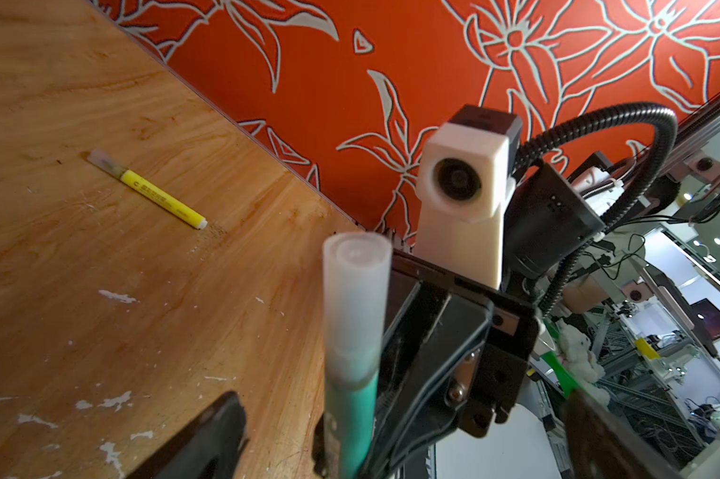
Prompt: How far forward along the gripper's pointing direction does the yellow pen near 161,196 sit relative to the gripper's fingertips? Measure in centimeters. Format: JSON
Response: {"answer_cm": 29.9}

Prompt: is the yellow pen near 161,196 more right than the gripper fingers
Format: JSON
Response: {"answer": false}

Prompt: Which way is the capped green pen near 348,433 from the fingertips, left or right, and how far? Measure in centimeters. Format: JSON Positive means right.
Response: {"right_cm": -1.4}

